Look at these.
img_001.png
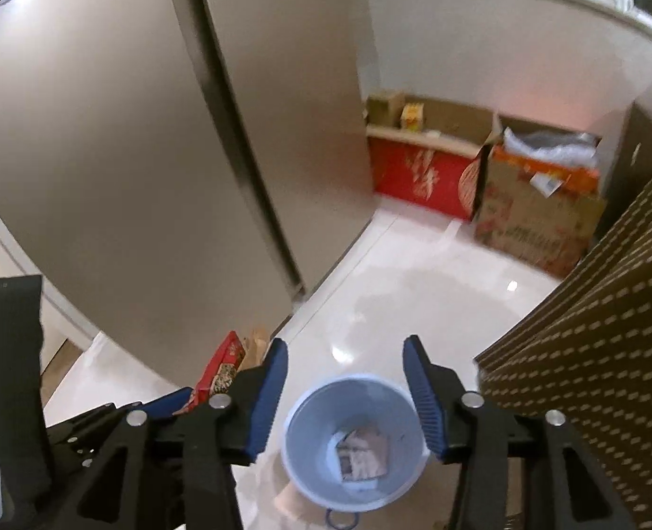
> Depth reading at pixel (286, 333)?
876 mm.
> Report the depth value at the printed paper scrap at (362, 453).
553 mm.
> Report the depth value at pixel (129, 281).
435 mm.
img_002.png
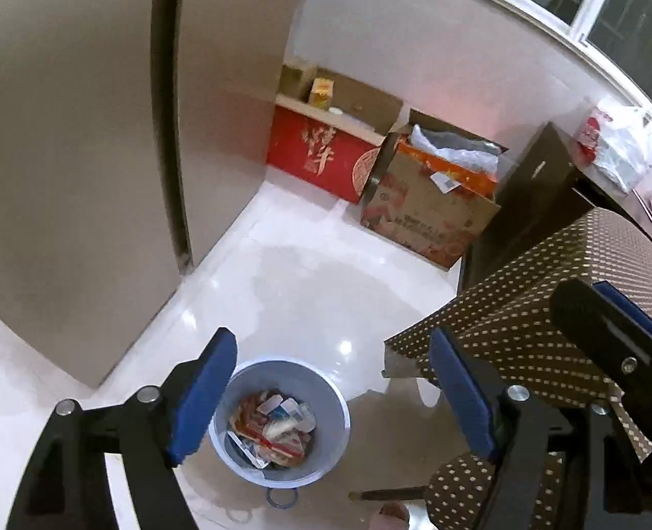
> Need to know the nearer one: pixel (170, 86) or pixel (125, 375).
Pixel (170, 86).
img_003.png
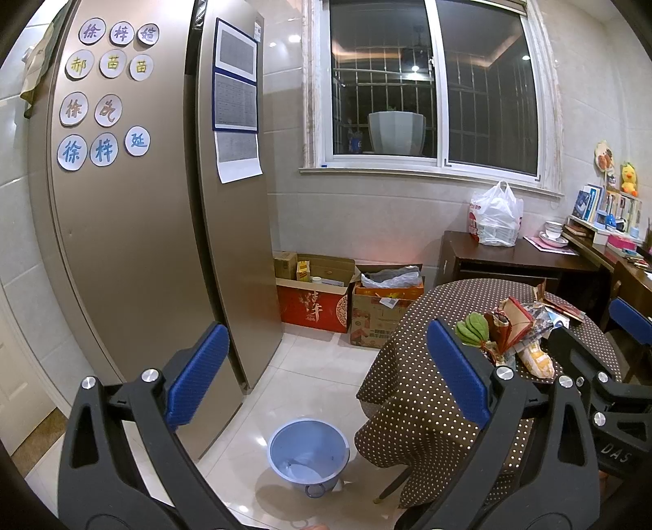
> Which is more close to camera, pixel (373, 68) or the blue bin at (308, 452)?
The blue bin at (308, 452).
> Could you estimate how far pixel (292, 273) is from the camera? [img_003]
1468 mm.
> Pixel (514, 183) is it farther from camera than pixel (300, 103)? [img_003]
Nope.
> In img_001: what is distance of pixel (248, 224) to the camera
636 mm.
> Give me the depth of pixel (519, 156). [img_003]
1102 mm.
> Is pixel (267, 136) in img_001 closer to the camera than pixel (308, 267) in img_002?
Yep.
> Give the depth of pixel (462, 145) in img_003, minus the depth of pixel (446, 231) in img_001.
185 mm.
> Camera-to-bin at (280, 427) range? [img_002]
655 mm.
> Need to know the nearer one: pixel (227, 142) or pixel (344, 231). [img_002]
Pixel (227, 142).
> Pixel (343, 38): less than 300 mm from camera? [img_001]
Nope.
